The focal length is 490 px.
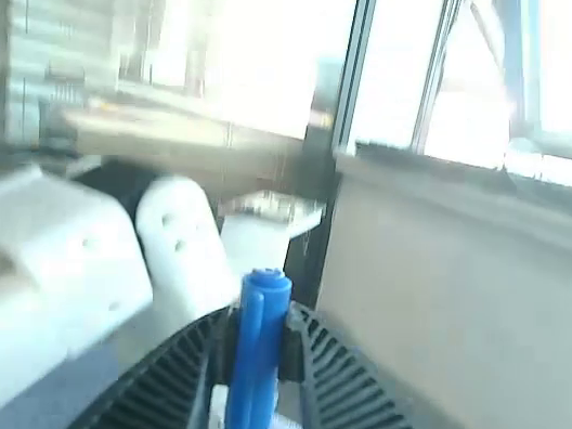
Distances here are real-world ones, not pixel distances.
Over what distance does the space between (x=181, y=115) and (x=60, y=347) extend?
1.747 feet

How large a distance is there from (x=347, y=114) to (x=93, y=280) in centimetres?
62.0

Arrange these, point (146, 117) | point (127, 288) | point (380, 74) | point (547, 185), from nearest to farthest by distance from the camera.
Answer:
point (127, 288)
point (547, 185)
point (146, 117)
point (380, 74)

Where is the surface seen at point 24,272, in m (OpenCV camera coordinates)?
(-0.064, 0.014, 0.121)

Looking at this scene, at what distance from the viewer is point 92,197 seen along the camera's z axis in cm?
13.3

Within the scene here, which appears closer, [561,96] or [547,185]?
[547,185]

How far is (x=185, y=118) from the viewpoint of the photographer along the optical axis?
633 millimetres

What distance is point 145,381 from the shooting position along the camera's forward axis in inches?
3.75

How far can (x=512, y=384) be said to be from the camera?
0.527 meters

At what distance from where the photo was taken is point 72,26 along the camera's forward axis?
54.3cm

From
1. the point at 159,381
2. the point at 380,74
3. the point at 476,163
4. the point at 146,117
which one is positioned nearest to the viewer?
the point at 159,381

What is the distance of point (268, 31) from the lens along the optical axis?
25.79 inches

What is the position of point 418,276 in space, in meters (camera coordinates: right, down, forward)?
(0.174, 0.082, 0.638)

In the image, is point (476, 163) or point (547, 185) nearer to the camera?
point (547, 185)

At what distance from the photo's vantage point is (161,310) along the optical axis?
16.2 centimetres

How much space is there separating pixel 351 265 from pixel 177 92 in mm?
358

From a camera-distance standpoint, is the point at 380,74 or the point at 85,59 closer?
the point at 85,59

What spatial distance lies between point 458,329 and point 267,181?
12.90 inches

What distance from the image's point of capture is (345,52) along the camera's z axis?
70.6 centimetres

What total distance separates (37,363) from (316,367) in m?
0.076

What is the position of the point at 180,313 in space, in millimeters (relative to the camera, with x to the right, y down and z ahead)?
(-35, 33, 161)

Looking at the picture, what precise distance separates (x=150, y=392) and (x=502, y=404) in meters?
0.545

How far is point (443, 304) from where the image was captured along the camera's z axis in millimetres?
605
